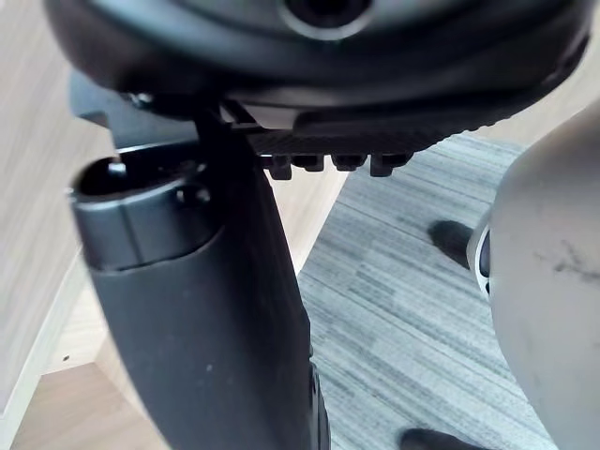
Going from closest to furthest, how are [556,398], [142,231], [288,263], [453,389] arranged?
[142,231], [288,263], [556,398], [453,389]

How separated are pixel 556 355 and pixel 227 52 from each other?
17.0cm

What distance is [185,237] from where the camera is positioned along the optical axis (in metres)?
0.044

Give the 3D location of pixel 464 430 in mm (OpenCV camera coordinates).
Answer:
(293, 365, 523)

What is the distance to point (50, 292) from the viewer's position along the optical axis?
0.778 ft

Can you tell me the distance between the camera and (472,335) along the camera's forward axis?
1.781 feet

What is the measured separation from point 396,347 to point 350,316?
4.30 inches

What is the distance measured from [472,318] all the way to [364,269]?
0.223 m

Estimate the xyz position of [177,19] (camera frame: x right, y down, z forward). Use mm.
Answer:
(-17, -28, 37)

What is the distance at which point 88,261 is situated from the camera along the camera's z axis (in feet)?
0.153

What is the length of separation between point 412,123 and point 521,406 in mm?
658

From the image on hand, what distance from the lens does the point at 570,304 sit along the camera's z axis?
0.118m

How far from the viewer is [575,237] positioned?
0.115 metres

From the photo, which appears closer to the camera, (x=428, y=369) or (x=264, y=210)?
(x=264, y=210)

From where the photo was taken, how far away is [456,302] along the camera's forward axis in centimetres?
56.1

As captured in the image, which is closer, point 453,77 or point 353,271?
point 453,77

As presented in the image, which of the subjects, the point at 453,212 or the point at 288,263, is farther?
the point at 453,212

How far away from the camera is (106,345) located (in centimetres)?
63.7

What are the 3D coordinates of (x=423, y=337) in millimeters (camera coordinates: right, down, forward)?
(236, 210, 571)

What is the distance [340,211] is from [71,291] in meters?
0.529

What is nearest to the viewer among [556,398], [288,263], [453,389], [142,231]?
[142,231]

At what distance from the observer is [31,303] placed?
24.3cm

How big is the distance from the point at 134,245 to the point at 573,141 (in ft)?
0.538
